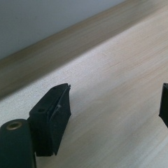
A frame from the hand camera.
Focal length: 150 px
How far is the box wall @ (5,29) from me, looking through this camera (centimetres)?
12.5

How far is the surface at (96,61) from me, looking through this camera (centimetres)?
13.5

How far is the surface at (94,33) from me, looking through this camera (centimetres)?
14.2

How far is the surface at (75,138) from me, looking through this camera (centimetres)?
11.5

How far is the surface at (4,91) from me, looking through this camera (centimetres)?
11.4

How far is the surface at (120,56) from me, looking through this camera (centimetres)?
14.1

